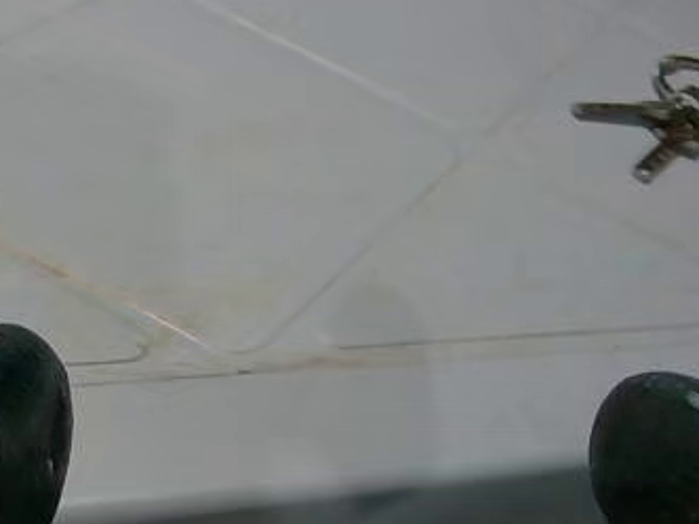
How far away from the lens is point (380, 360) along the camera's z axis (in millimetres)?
188

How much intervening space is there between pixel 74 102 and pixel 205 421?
9.9 centimetres

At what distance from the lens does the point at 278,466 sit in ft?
0.54

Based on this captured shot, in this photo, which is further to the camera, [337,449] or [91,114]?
[91,114]

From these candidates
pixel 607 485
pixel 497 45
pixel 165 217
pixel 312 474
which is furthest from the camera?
pixel 497 45

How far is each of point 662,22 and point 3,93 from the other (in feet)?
0.79

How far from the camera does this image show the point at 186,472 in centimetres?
15.7

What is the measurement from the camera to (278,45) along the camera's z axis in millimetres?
260

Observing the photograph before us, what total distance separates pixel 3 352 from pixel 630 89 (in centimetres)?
25.1

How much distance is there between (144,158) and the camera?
21.1 centimetres

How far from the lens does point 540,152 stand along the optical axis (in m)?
0.26

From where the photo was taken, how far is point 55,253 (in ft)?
0.60

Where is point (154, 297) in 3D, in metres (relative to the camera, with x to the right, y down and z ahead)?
(-0.042, 0.008, 0.183)

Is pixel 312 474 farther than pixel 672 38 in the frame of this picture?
No

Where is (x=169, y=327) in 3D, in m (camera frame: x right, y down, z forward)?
(-0.038, 0.014, 0.179)

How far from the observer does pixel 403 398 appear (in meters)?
0.18

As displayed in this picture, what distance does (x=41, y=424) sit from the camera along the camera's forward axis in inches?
3.43

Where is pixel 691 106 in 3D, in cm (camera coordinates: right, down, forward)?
(11.0, -5.0, 29.2)

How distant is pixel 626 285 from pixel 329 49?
111mm

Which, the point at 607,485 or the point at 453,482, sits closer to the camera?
the point at 607,485

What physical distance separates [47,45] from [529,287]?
143 millimetres

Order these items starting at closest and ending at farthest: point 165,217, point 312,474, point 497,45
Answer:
1. point 312,474
2. point 165,217
3. point 497,45

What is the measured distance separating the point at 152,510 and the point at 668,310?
0.14 m
